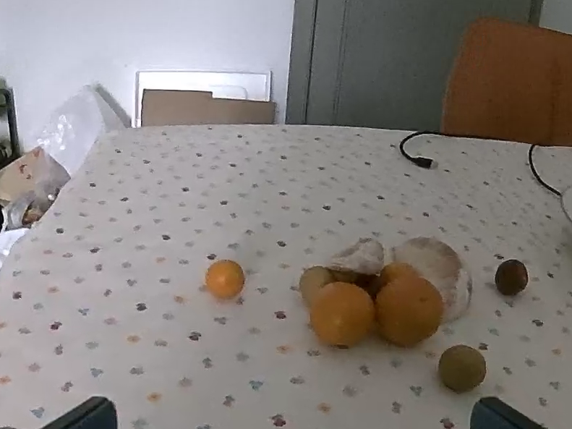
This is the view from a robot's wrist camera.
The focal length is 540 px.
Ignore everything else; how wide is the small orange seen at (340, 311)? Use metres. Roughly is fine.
0.04 m

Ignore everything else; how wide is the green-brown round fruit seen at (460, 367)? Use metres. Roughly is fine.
0.03 m

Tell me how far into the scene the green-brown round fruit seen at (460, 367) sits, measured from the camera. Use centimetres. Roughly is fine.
28 cm

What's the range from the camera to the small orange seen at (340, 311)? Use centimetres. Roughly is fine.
30 cm

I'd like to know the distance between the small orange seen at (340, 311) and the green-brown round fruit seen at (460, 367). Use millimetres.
75 mm

